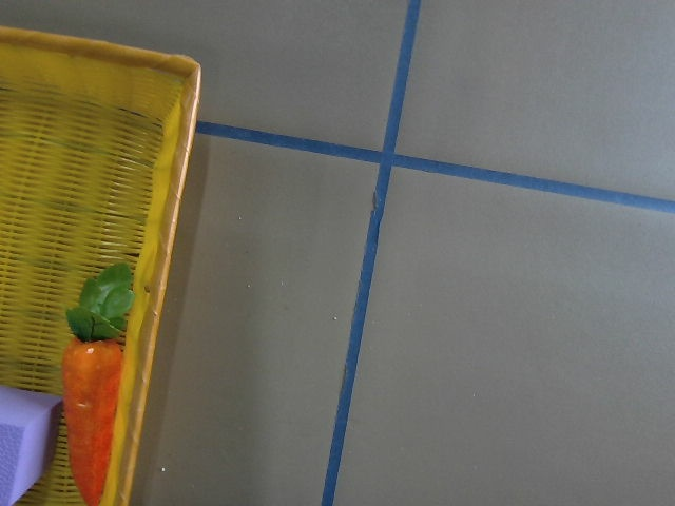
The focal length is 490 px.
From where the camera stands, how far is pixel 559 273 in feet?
1.36

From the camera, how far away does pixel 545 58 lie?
405mm

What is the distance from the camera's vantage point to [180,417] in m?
0.41

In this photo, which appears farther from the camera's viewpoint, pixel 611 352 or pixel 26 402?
pixel 611 352

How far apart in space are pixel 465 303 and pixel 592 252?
0.380 feet

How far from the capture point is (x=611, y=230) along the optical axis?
0.41 m

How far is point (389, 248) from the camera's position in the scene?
0.41m

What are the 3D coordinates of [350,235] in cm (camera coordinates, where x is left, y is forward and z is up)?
(-1.0, 40.6, 1.3)

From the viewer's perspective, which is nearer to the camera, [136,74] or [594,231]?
[136,74]

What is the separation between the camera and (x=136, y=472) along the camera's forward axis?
40.9 centimetres

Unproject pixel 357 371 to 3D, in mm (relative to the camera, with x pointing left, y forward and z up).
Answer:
(-15, 412, -102)

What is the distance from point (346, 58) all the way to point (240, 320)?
234mm

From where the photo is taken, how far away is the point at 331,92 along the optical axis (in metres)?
0.40

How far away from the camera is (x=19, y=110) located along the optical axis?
1.266ft

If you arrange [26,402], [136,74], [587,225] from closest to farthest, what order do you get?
[136,74]
[26,402]
[587,225]

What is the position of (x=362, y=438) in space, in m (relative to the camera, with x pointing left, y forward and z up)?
(-0.020, 0.415, -0.159)

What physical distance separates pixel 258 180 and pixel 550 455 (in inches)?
13.47

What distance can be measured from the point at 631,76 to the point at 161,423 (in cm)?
48.9

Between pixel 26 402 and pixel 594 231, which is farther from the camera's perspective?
pixel 594 231

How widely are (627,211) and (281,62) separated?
1.035 feet

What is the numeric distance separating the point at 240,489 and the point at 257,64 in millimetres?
355

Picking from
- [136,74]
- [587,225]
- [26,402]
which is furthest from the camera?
[587,225]

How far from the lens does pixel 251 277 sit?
0.40 m
